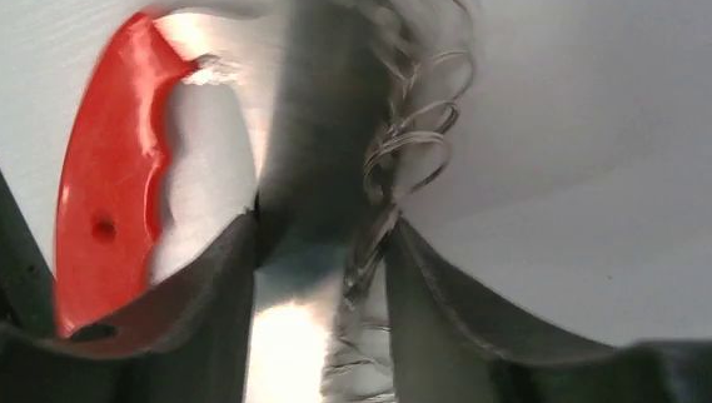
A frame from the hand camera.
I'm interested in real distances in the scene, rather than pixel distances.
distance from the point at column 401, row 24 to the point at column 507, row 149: 0.045 m
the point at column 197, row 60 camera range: 0.138 m
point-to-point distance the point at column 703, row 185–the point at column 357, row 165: 0.097 m
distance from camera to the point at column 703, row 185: 0.155 m
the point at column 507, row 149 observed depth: 0.150 m
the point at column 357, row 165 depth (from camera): 0.145 m
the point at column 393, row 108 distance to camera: 0.141 m
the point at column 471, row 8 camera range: 0.141 m
